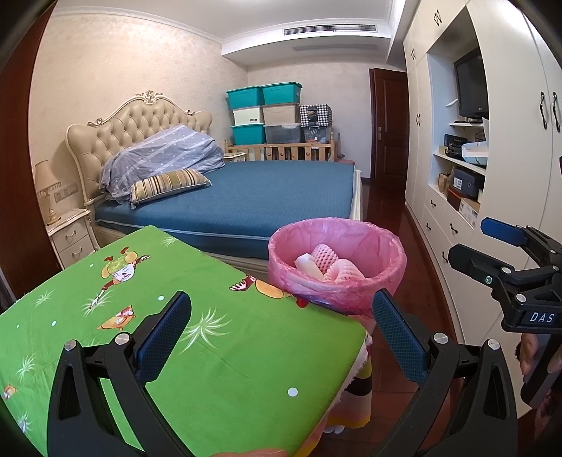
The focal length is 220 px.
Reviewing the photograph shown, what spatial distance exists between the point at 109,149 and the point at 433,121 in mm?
2907

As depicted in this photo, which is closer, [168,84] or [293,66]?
[168,84]

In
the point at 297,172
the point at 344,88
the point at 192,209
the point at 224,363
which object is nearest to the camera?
the point at 224,363

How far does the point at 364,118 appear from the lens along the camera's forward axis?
325.9 centimetres

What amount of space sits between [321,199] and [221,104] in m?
3.00

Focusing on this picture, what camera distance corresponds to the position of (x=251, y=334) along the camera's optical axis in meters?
0.23

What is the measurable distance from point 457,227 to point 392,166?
2.65m

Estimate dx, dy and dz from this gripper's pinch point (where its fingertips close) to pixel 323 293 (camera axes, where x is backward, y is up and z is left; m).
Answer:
(-0.139, -0.044, -0.052)

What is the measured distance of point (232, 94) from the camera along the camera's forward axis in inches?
117.52

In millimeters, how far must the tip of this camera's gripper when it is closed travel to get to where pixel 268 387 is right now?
126

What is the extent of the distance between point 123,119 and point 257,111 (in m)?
2.08

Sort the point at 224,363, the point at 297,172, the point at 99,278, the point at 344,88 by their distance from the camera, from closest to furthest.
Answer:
1. the point at 224,363
2. the point at 99,278
3. the point at 297,172
4. the point at 344,88

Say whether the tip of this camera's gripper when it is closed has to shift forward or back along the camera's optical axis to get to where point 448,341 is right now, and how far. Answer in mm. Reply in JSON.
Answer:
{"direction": "back", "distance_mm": 74}

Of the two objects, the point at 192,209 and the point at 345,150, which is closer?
the point at 192,209

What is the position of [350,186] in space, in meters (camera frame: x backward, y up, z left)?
(-1.315, 0.287, -0.426)

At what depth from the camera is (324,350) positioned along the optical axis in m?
0.21

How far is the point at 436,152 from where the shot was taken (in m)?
1.45

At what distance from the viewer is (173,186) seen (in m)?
1.24

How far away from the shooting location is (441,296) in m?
1.11

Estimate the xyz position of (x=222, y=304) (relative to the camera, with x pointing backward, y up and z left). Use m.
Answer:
(-0.280, -0.100, 0.084)

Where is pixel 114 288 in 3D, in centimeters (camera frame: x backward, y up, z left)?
(-29.4, -10.2, 30.5)

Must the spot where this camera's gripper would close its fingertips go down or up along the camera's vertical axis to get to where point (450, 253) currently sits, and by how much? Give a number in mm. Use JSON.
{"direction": "up", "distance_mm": 20}

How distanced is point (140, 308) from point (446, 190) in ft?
5.64

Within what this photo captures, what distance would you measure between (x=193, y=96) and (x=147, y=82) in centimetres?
82.5

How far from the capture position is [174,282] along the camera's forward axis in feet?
1.05

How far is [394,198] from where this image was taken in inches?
115.49

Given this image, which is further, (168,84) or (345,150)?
(345,150)
